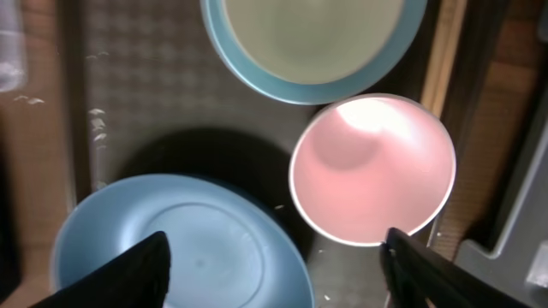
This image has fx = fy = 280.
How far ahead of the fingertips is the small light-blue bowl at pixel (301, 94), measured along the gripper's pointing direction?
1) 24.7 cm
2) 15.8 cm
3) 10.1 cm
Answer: 3)
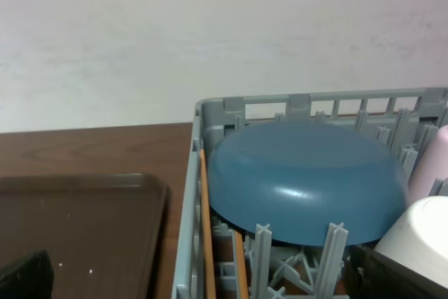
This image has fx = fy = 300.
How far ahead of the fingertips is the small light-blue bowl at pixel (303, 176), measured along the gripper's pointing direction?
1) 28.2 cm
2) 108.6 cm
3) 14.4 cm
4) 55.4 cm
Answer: 3)
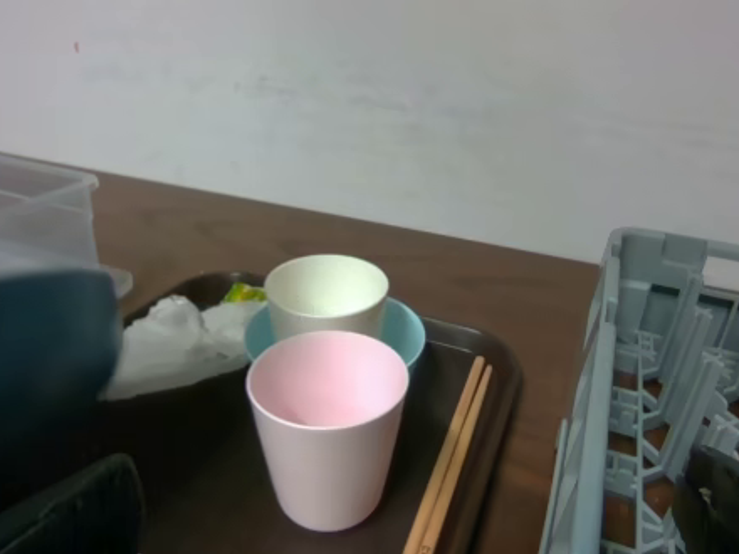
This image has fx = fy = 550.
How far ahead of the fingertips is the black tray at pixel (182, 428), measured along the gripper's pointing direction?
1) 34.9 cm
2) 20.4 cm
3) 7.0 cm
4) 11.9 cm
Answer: 2)
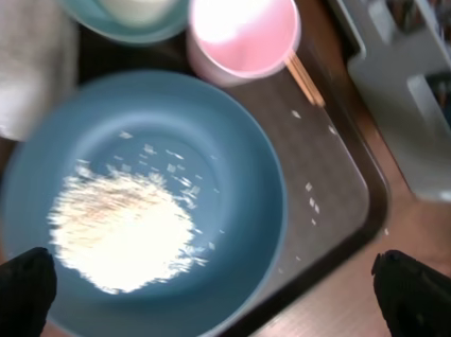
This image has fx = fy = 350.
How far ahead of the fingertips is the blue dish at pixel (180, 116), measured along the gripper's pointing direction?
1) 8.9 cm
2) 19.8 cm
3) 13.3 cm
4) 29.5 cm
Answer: 2)
